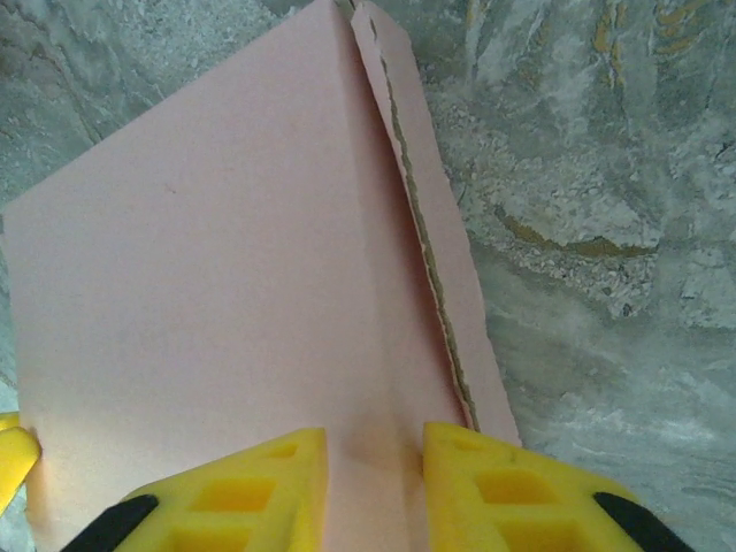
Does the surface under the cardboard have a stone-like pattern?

Yes, it has a mottled, stone-like pattern.

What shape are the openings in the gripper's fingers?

Roughly four-sided

distance from camera to the paper box seen at column 207, row 299, in centimetres? No need to be exact. Just the number.

12

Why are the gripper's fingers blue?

They're yellow, not blue.

Guess how far the surface at column 188, row 389 is from the lens. In centimetres, please. No need to be exact. Just the number.

13

